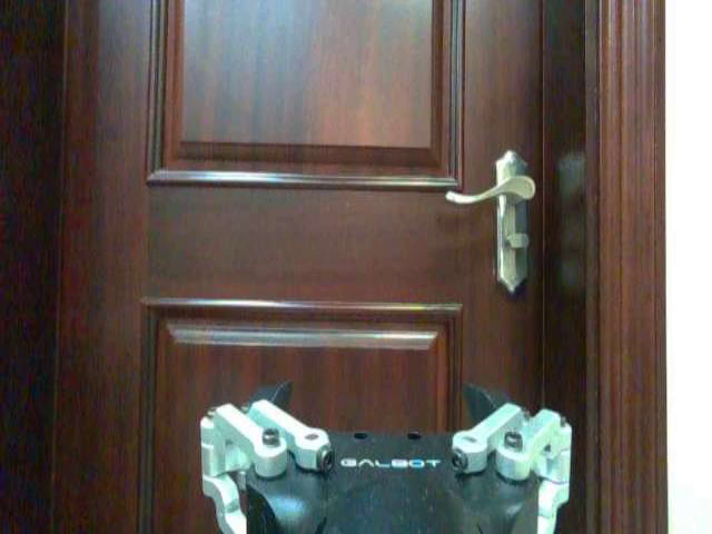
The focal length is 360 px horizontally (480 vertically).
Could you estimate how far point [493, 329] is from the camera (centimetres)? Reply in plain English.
Point [493, 329] lies at roughly 52.2 cm from the camera.
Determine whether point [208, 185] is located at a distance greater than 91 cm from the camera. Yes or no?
No.
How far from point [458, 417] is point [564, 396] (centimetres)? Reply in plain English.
Between point [564, 396] and point [458, 417], the distance is 13.8 cm.
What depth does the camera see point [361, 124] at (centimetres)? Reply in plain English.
Point [361, 124] appears at a camera distance of 52.4 cm.
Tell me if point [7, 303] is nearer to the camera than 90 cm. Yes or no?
Yes.
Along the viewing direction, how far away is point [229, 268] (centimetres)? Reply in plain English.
Looking through the camera, point [229, 268] is about 51.7 cm away.
